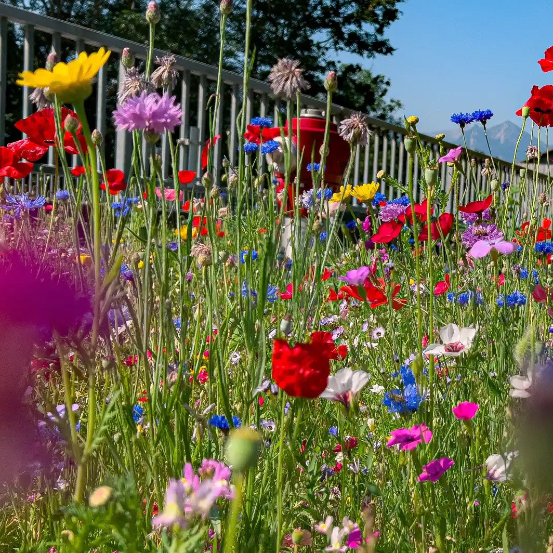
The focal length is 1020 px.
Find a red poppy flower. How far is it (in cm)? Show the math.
Position in the image: (48, 132)
Edge pixels: (15, 127), (83, 137)
Size in pixels = √((83 - 15)² + (137 - 127)²) = 69 px
Real size ≈ 5.6 cm
Distance from the camera = focal length × real size / size in pixels = 1020 × 5.6 / 69 = 82.8 cm
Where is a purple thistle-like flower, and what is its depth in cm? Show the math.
Position in the image: (149, 114)
Edge pixels: (113, 116), (184, 112)
Size in pixels = √((184 - 113)² + (116 - 112)²) = 71 px
Real size ≈ 4.8 cm
Distance from the camera = focal length × real size / size in pixels = 1020 × 4.8 / 71 = 69.0 cm
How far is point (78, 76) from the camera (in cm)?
59.8
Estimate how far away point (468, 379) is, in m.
0.84
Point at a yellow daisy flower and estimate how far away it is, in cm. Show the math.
Position in the image: (68, 76)
Edge pixels: (19, 85), (107, 61)
Size in pixels = √((107 - 19)² + (85 - 61)²) = 91 px
Real size ≈ 5.4 cm
Distance from the camera = focal length × real size / size in pixels = 1020 × 5.4 / 91 = 60.5 cm
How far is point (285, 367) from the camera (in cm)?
62.8
